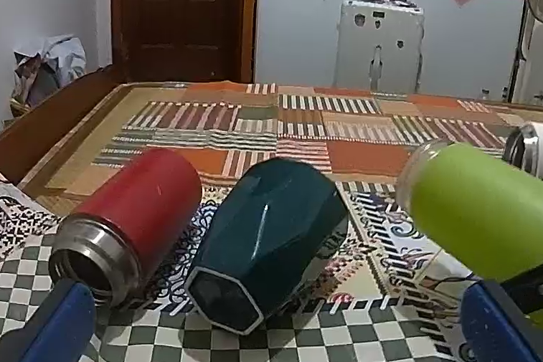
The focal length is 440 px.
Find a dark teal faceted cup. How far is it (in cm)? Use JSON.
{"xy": [270, 246], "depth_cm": 20.7}
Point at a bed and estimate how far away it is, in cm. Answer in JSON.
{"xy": [313, 131], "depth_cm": 104.5}
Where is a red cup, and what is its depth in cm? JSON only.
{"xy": [135, 232], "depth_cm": 22.4}
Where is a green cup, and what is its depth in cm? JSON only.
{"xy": [514, 226], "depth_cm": 19.0}
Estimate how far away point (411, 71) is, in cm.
182.2
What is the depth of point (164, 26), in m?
2.690
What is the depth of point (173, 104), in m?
1.183
